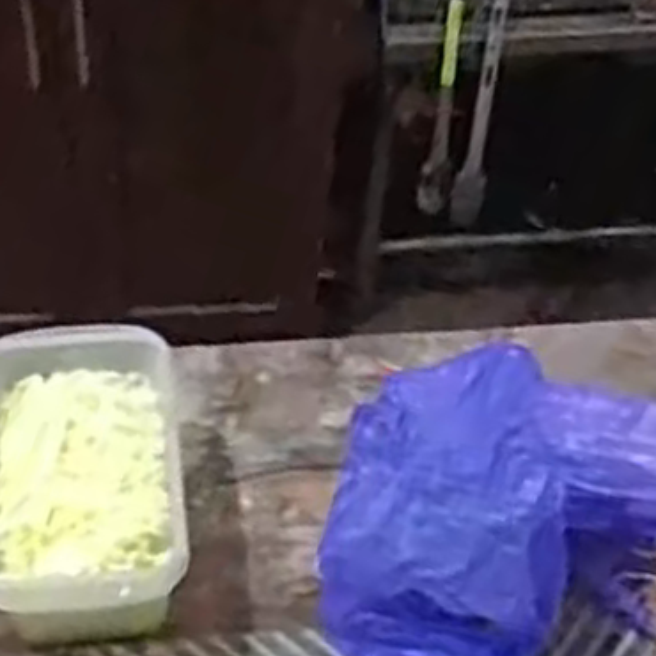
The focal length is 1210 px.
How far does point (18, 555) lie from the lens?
1.961 feet

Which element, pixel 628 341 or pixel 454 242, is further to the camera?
pixel 454 242

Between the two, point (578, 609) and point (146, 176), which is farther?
point (146, 176)

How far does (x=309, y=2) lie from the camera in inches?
55.97

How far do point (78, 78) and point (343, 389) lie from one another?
793 millimetres

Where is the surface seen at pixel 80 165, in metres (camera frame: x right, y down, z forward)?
(-0.307, -0.202, 1.482)

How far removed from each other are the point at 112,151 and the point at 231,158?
0.507ft

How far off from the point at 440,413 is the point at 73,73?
93.3cm

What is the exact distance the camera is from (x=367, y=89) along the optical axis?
155.8cm

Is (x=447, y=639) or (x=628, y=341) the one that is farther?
(x=628, y=341)

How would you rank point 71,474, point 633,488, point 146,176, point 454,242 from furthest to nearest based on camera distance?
point 454,242
point 146,176
point 71,474
point 633,488

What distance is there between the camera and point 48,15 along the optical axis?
137.1 cm

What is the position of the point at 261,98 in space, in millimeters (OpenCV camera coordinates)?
(-83, -284, 1494)

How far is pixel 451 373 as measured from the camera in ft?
2.140

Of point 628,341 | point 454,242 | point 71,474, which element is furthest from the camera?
point 454,242

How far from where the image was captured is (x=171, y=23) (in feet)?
4.584

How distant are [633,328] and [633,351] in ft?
0.049

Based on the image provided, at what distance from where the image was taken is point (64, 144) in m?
1.461

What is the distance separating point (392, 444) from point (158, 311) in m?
1.086

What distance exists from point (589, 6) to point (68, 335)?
931mm

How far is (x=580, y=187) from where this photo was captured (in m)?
1.771

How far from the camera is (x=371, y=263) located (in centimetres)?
182.4

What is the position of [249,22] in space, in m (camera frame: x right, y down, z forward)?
(-0.093, -0.358, 1.413)
